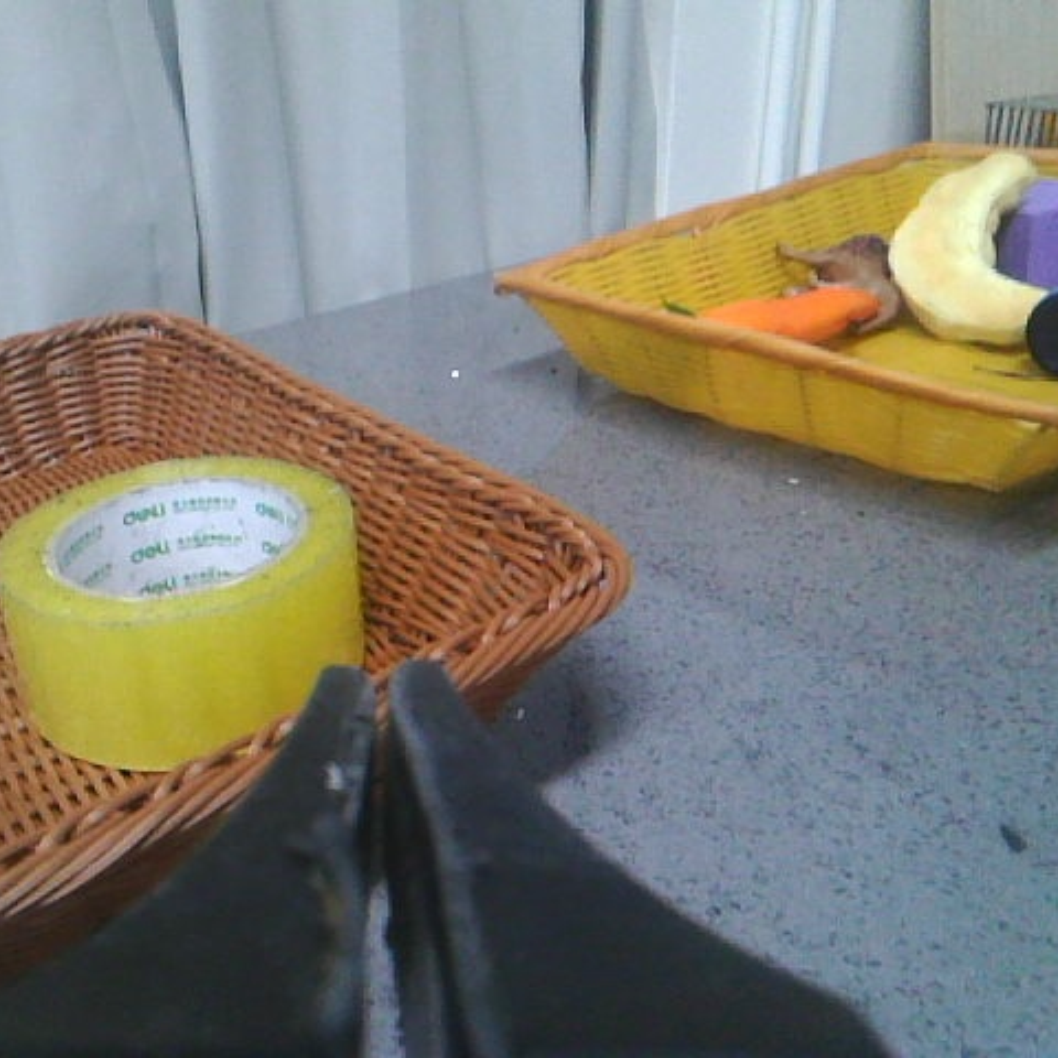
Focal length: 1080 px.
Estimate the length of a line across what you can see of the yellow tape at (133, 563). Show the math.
Real size ≈ 10.4 cm
Edges: (14, 658), (355, 558)
Size in pixels = √((355 − 14)² + (658 − 558)²) = 355 px
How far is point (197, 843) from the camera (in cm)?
23.5
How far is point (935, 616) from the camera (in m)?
0.383
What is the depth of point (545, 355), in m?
0.647
